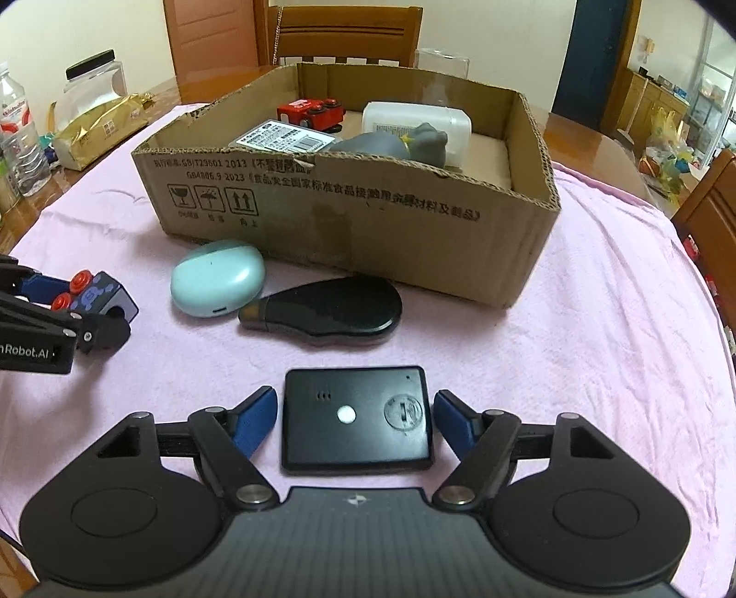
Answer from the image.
Work out which of the spot at (124, 180) and the pink-clothed worktop @ (598, 331) is closer to the camera.
[a] the pink-clothed worktop @ (598, 331) [b] the spot at (124, 180)
Answer: [a] the pink-clothed worktop @ (598, 331)
Which is further off, the black box @ (357, 421) or the spot at (586, 514)?
[a] the spot at (586, 514) [b] the black box @ (357, 421)
Answer: [b] the black box @ (357, 421)
depth from camera for the spot at (208, 284)
[a] 0.176 metres [b] 0.302 metres
Answer: [a] 0.176 metres
From this vantage point, how far off is the spot at (74, 270)?
[a] 0.371 metres [b] 0.213 metres
Answer: [b] 0.213 metres
Which is at a greater distance from the camera, the spot at (558, 435) or the spot at (520, 112)?
[a] the spot at (558, 435) [b] the spot at (520, 112)
Answer: [b] the spot at (520, 112)
What depth would a depth sensor at the camera report for the spot at (248, 352)?
[a] 0.176 metres [b] 0.361 metres
Answer: [a] 0.176 metres
Let me check the distance from the black box @ (357, 421) to the spot at (558, 435).
[a] 0.172 metres [b] 0.116 metres [c] 0.079 metres
Answer: [c] 0.079 metres
